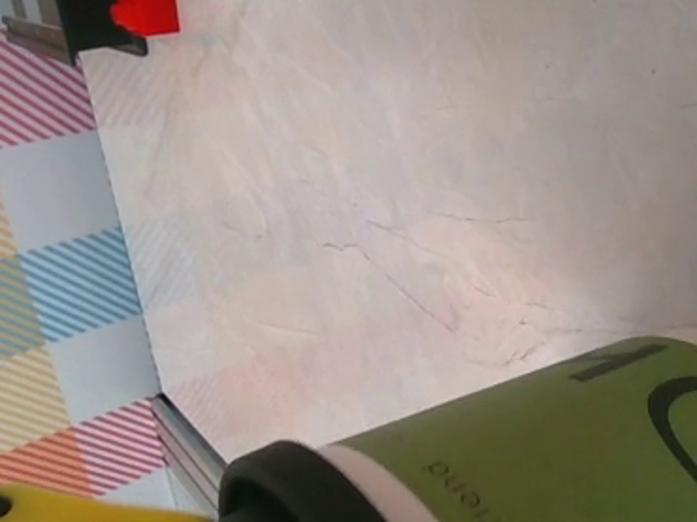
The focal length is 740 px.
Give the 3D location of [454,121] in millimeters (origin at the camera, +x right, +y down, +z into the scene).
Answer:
(32, -42, 223)

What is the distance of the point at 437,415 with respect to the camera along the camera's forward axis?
0.13 m

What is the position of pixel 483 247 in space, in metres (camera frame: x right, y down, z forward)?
(0.042, -0.004, 0.228)

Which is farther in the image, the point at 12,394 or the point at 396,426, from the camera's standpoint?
the point at 12,394

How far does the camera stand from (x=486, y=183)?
0.716 ft

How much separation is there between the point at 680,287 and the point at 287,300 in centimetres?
23.0

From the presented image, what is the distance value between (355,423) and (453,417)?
0.22m

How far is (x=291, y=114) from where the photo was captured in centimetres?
31.1

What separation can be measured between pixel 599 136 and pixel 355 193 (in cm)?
12.2

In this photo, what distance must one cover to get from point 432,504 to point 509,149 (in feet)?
0.41

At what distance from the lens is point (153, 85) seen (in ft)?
1.47

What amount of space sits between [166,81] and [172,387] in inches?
11.89

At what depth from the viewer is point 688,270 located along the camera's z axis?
0.544ft

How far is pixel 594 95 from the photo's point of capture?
176 mm

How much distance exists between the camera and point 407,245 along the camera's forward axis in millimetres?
264

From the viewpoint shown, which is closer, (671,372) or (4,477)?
(671,372)

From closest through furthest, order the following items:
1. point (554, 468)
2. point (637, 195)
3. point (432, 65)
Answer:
point (554, 468) → point (637, 195) → point (432, 65)

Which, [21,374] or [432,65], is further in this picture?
[21,374]

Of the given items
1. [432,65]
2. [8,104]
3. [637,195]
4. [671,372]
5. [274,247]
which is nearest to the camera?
[671,372]

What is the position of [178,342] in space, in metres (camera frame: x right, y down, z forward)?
(-0.130, 0.063, 0.575)

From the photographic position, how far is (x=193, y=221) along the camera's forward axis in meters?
0.46

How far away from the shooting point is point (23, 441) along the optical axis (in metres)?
0.67
